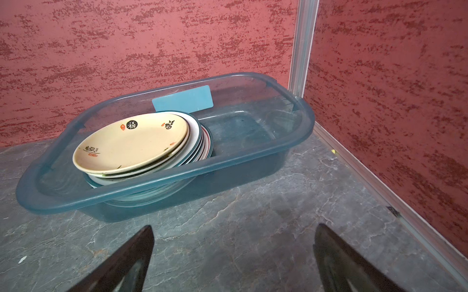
| fingertip aim correction toward the light blue label seen at (183,100) | Left by 4.0in and up by 0.1in. |
| hand lateral shift for the cream plate seen at (131,144) | Left by 6.1in. |
| forward reach from fingertips to the cream plate seen at (131,144) | 6.8in. |
